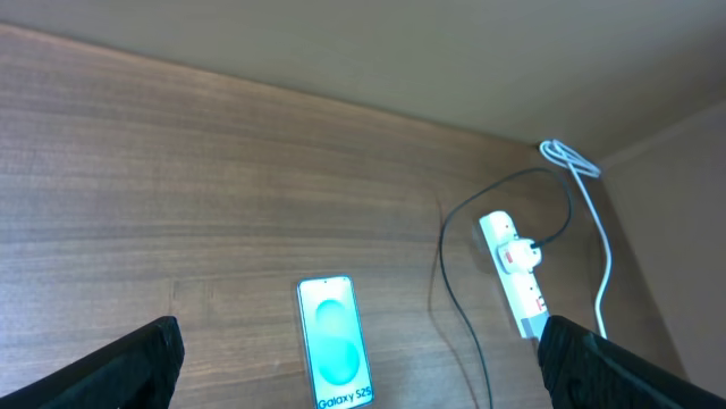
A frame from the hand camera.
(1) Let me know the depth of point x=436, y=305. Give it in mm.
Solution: 520 millimetres
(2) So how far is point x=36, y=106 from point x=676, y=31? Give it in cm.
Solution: 84.6 centimetres
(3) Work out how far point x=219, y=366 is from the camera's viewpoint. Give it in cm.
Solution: 36.2 centimetres
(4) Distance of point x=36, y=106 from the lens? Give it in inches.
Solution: 14.9 inches
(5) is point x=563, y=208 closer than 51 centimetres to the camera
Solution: nope
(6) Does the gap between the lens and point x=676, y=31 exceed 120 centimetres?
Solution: nope
